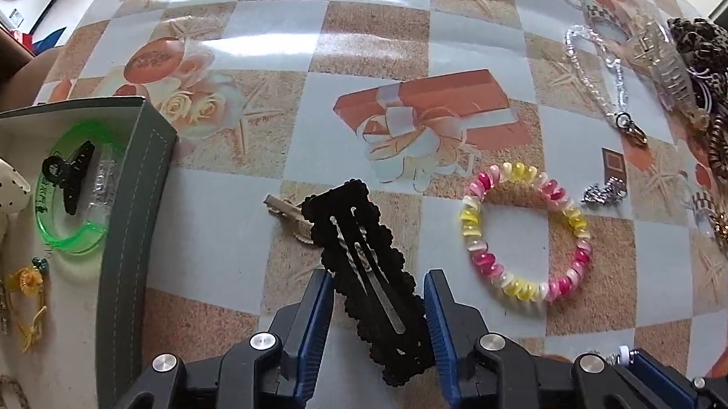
In image terms, the vertical direction the black scalloped snap hair clip located at (361,259) must move to reach the metal clip located at (625,125) is up.
Vertical direction in the photo, the metal clip located at (625,125) to the small silver charm: down.
Which way the black scalloped snap hair clip located at (361,259) moves to reach the metal clip located at (625,125), left or right in the image: right.
Which way the small silver charm moves to reach the black scalloped snap hair clip located at (361,259), left or right in the image: left.
